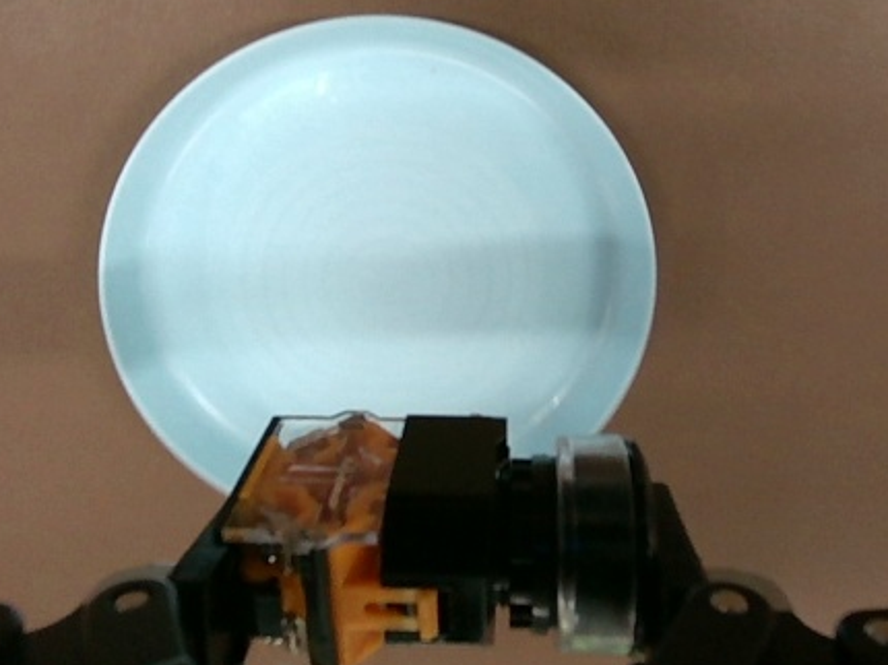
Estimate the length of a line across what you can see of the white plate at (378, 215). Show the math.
Real span: about 18.2 cm
Opposite edges: (99, 274), (645, 212)
Apparent span = sqrt((645 - 99)^2 + (274 - 212)^2) = 550 px
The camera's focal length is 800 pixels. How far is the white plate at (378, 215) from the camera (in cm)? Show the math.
Distance from the camera = focal length * real span / apparent span = 800 * 18.2 / 550 = 26.5 cm
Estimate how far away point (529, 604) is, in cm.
12.4
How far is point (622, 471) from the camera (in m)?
0.13
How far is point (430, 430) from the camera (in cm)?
14.2
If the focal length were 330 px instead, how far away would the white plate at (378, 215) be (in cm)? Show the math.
Distance from the camera = focal length * real span / apparent span = 330 * 18.2 / 550 = 10.9 cm
